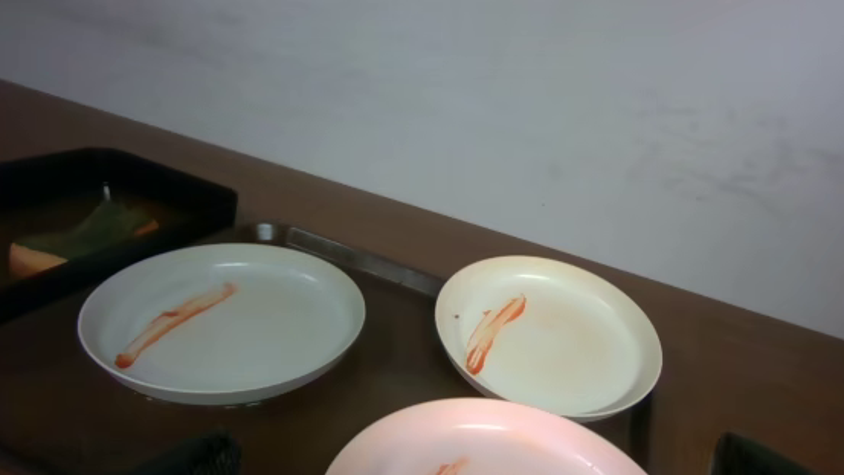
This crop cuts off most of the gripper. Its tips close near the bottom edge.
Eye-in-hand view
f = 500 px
**Could you tell me how far to the left or right the plate near (220, 324) is from the fingers (cm)?**
Left: 19.4 centimetres.

**Approach-axis distance from fingertips to the plate near (220, 324), please. (in cm)**
Approximately 25.3 centimetres.

